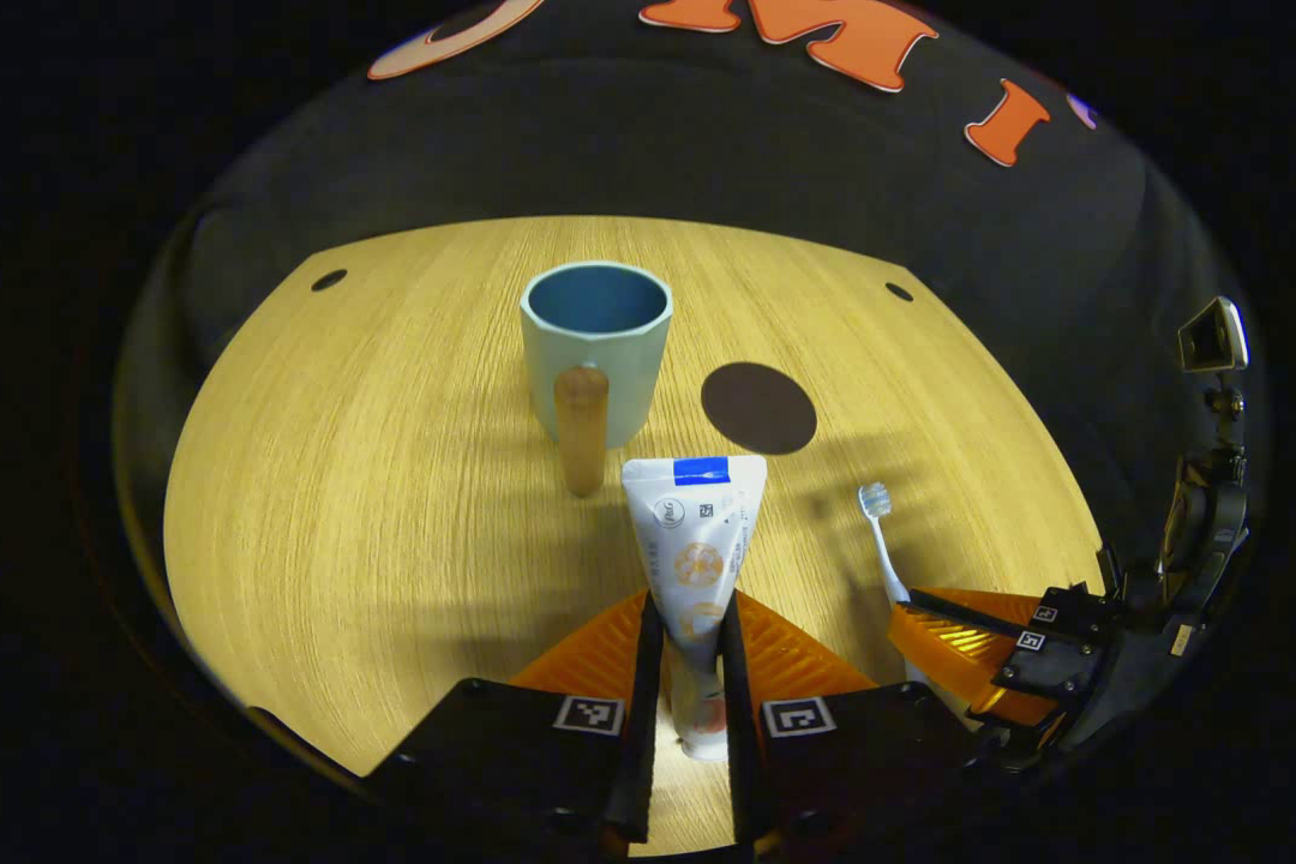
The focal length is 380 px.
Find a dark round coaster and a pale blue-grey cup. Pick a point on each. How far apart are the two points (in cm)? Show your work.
Dark round coaster: pixel (760, 409), depth: about 30.7 cm
Pale blue-grey cup: pixel (600, 340), depth: about 17.4 cm
Gap in the image plane: about 10.3 cm
Depth gap = 30.7 - 17.4 = 13.3 cm
Distance = sqrt(gap in the image plane^2 + depth gap^2) = sqrt(10.3^2 + 13.3^2) = 16.8 cm
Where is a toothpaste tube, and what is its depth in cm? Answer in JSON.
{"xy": [696, 496], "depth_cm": 12.1}
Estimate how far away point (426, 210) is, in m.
0.374
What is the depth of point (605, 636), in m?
0.109
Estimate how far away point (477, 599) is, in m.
0.172
